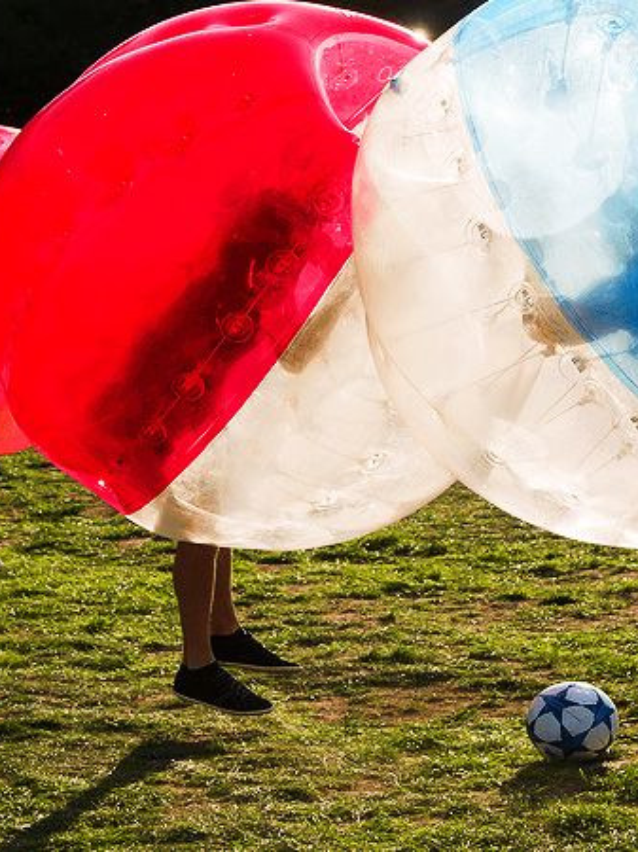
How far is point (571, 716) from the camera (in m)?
5.922
